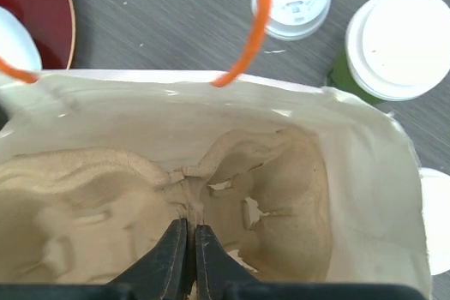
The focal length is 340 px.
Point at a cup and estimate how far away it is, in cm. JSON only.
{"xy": [398, 53], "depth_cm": 27.1}
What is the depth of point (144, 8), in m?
0.402
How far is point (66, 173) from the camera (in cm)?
15.6
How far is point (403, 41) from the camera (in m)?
0.271
